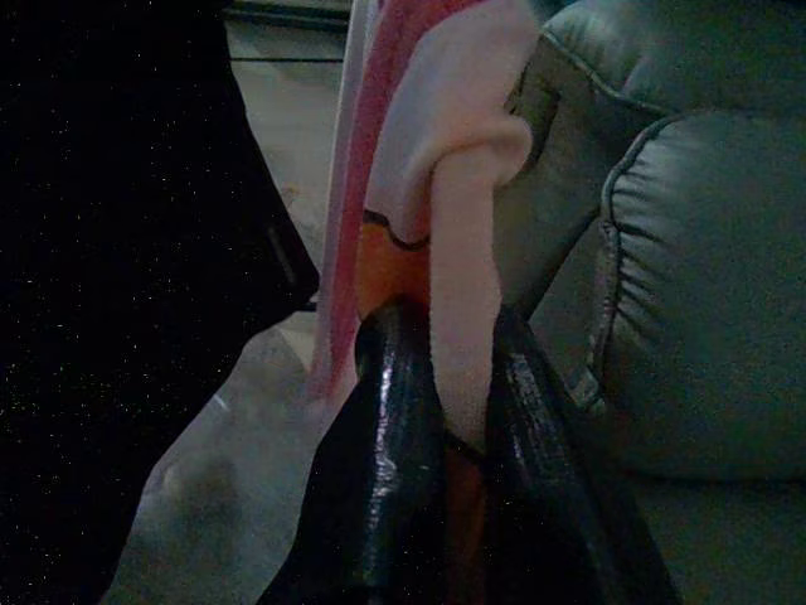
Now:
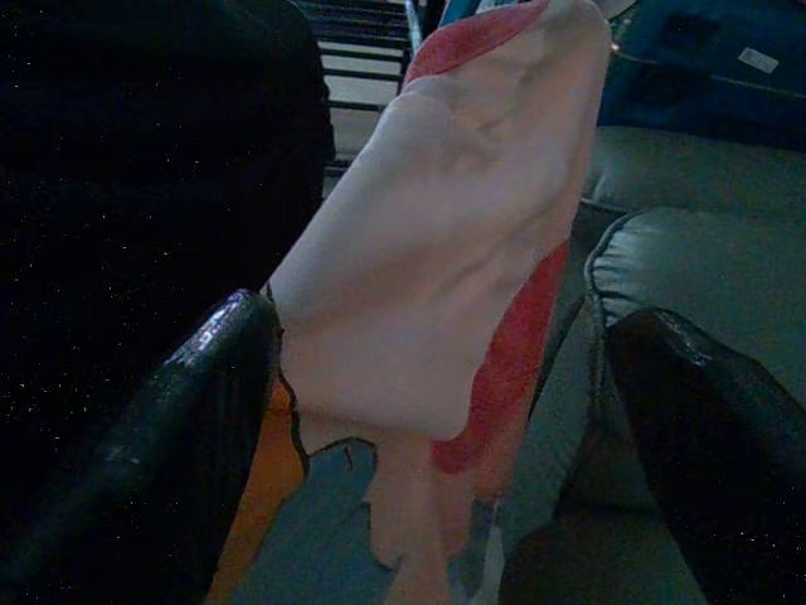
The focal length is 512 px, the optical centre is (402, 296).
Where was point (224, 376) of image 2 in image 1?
on the gripper
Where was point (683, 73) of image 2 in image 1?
out of view
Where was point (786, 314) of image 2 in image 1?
out of view
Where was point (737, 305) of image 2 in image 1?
[788, 255]
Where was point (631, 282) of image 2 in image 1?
[658, 216]
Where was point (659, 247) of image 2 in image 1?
[701, 170]
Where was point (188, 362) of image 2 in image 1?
on the gripper
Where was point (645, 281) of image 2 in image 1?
[676, 216]
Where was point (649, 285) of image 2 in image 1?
[681, 222]
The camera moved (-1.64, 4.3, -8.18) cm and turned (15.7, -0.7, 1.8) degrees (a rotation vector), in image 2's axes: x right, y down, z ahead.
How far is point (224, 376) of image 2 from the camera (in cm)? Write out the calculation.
Same point in image 1: it moves with the camera, so can't triangulate
Depth ≈ 7.4 cm
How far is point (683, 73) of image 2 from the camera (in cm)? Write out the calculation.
Same point in image 1: out of view, so can't triangulate
Depth ≈ 57.0 cm
